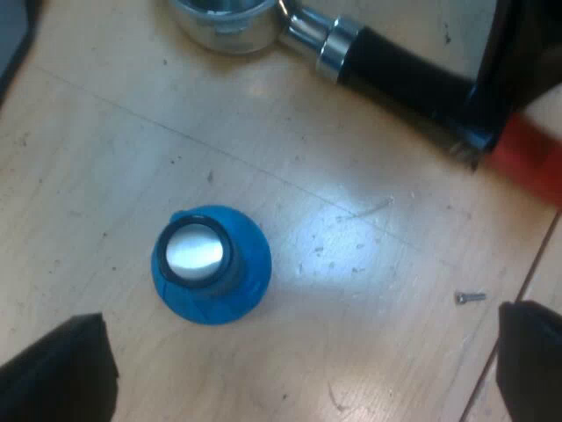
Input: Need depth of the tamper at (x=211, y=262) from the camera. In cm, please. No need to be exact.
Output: 17 centimeters
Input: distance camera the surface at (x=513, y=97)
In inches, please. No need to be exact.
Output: 9 inches
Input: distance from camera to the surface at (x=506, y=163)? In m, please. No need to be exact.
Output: 0.23 meters
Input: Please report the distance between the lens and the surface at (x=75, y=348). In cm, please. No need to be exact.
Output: 10 centimeters
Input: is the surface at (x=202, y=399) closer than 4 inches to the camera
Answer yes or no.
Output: No
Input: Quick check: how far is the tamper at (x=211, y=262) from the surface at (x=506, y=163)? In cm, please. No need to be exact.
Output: 14 centimeters
